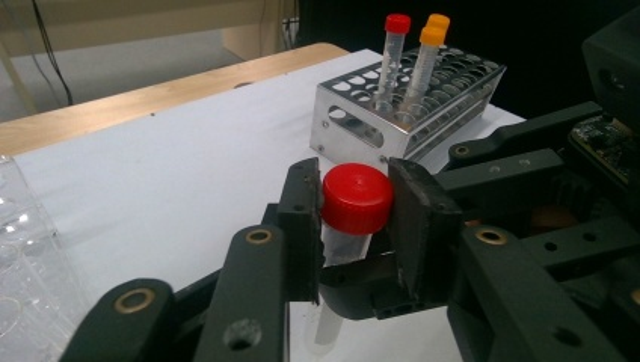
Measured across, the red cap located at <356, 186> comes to 20 mm.
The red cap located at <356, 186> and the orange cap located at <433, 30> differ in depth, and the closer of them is the red cap.
